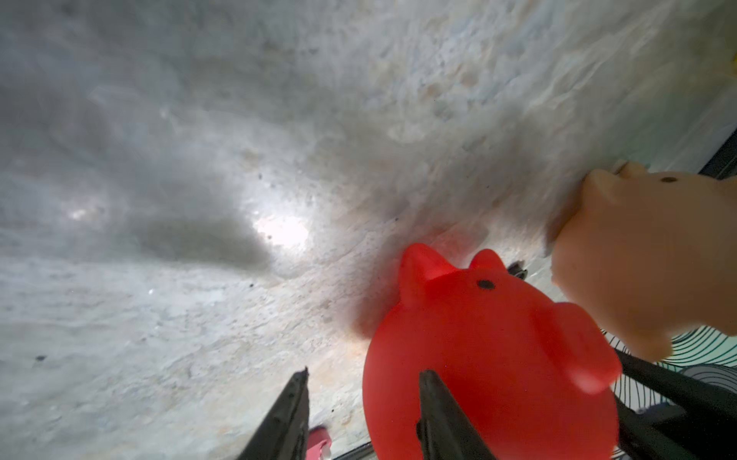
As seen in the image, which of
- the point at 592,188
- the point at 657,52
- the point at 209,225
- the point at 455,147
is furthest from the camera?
the point at 592,188

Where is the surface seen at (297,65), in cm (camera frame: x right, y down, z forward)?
(-1.8, -4.2, 6.9)

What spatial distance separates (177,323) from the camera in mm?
98

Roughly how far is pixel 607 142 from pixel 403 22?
7.20 inches

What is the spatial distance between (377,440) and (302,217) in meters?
0.097

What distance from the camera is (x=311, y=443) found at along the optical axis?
21.8 cm

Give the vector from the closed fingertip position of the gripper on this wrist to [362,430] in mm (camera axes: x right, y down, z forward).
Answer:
(0, 164, 207)

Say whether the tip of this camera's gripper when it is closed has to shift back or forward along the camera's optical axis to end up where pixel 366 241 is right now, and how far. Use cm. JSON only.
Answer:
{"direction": "forward", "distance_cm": 2.5}

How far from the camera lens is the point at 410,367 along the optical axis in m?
0.113

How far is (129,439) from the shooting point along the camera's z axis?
12.2 centimetres

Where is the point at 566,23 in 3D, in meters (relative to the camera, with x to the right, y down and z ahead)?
(0.081, -0.078, 0.102)

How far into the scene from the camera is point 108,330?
86mm

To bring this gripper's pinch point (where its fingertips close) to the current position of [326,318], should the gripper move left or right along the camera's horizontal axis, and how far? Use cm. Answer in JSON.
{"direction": "left", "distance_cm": 2.0}

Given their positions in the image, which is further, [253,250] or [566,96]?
[566,96]

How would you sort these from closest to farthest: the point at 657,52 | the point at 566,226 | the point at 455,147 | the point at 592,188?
the point at 455,147 → the point at 657,52 → the point at 592,188 → the point at 566,226

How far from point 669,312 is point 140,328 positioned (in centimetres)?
27.9

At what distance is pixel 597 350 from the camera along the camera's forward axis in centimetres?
9.5

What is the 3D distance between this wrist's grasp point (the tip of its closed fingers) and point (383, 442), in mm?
36

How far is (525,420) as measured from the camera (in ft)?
0.292

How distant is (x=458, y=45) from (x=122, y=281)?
129mm

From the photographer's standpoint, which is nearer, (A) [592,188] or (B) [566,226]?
(A) [592,188]

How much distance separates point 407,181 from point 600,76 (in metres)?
0.116

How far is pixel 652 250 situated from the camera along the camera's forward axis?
0.525 feet

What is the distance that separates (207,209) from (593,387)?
14.5 cm

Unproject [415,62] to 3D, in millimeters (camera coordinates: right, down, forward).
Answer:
(17, -52, 83)

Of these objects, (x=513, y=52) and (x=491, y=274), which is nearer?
(x=513, y=52)

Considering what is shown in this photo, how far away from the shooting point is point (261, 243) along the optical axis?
0.095 metres
